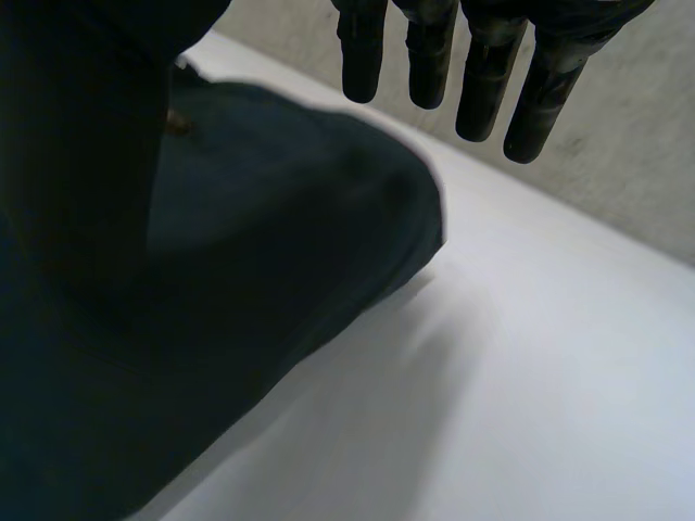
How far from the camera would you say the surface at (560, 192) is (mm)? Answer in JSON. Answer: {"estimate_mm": 573}
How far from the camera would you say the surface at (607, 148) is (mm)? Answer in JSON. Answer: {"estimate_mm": 531}
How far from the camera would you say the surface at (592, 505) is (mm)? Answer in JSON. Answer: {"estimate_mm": 210}
